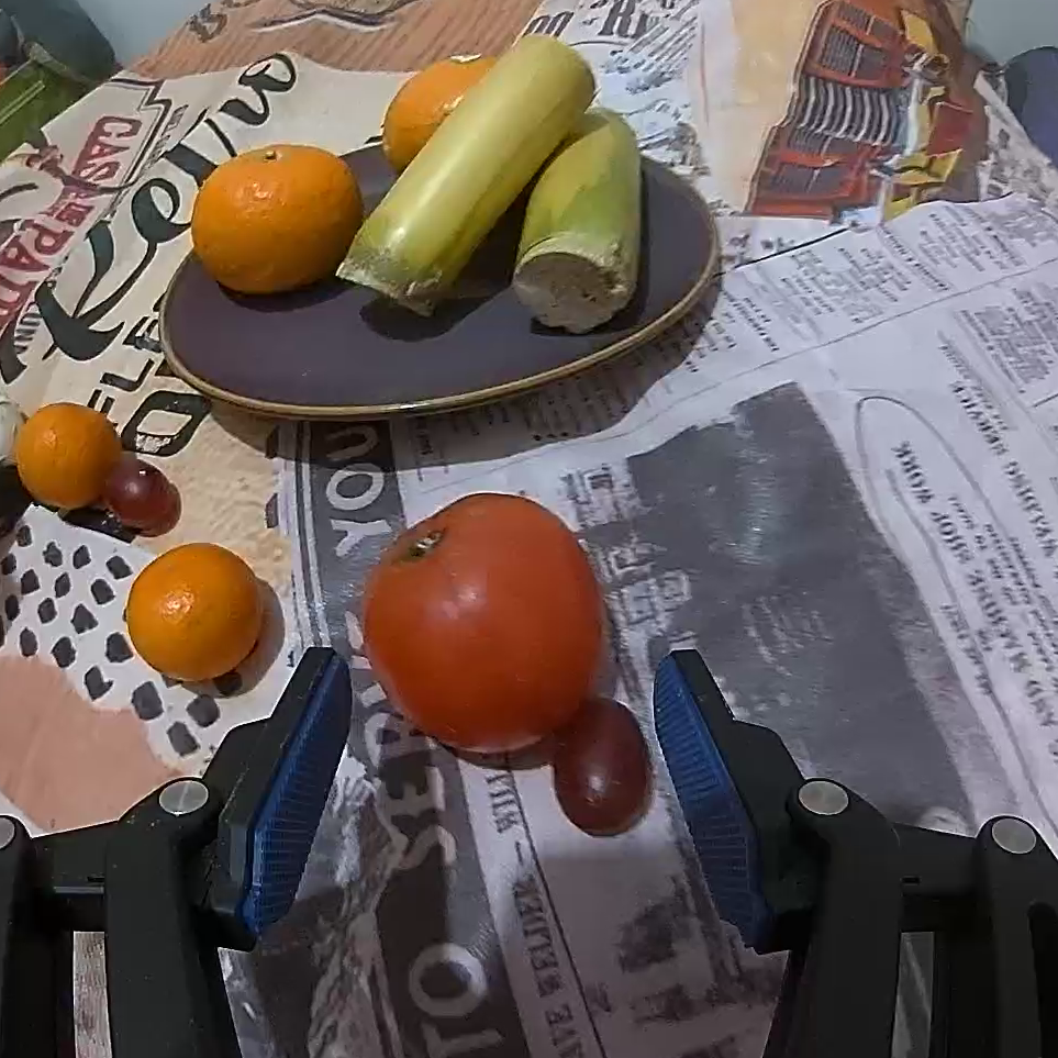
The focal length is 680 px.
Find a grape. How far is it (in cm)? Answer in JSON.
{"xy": [135, 490], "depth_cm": 18.1}
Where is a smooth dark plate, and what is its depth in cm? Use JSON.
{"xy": [325, 351], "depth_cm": 20.9}
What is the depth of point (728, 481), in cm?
16.3
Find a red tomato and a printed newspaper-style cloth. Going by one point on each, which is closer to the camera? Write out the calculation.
Red tomato: at (483, 604), depth ≈ 11.6 cm
Printed newspaper-style cloth: at (935, 480), depth ≈ 15.0 cm
Depths: 11.6 < 15.0
Answer: red tomato
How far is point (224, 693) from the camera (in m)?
0.150
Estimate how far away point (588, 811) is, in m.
0.121
